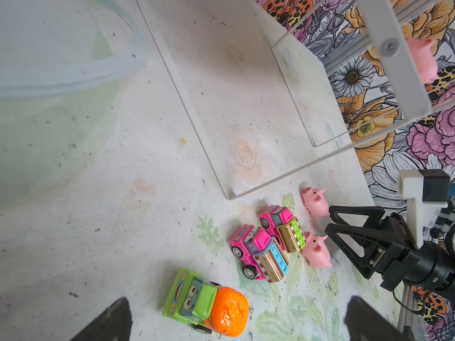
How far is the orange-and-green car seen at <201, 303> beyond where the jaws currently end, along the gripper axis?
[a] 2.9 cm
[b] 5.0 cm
a
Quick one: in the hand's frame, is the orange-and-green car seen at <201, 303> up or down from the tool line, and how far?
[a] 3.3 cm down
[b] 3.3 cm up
a
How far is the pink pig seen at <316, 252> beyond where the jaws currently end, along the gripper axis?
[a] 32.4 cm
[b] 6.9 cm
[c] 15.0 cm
c
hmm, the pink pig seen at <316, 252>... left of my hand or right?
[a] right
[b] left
a
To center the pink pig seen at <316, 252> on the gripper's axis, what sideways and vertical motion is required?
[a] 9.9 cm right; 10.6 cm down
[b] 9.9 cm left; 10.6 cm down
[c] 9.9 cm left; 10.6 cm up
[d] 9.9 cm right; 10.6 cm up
a
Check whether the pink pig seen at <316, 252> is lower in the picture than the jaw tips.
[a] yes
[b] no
b
